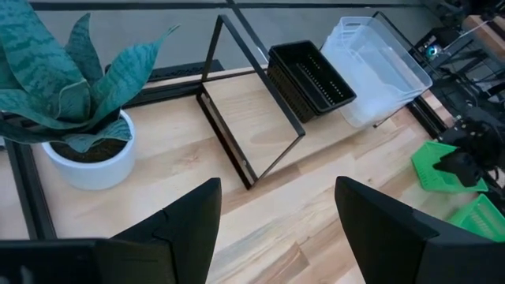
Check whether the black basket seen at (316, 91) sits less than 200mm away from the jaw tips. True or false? false
